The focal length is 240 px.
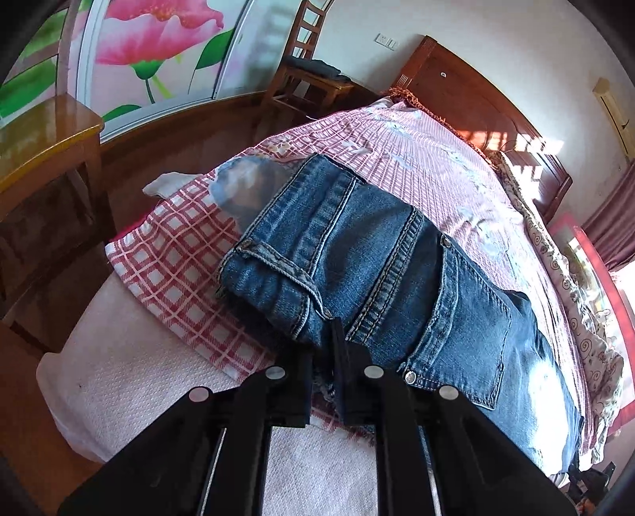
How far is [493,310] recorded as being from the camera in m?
0.152

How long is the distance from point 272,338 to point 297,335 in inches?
0.88

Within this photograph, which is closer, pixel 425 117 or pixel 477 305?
pixel 477 305

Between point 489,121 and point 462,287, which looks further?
point 489,121

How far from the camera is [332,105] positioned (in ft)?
3.595

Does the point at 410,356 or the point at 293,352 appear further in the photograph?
the point at 410,356

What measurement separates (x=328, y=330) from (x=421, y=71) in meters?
1.953

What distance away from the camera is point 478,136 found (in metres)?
1.345

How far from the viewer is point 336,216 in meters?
0.140

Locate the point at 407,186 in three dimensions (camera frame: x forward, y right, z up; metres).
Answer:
(0.301, 0.122, 0.108)

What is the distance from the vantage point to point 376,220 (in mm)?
151

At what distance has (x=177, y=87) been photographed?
797mm

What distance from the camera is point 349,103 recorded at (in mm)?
1293

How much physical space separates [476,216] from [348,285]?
1.473ft

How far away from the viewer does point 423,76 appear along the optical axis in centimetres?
122.9

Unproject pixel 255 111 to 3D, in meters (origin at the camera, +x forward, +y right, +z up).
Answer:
(1.183, -0.355, 0.899)

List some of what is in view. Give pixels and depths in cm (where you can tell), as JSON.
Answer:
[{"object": "pink checked bedsheet", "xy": [171, 262]}, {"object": "blue denim jeans", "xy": [381, 270], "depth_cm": 13.4}]
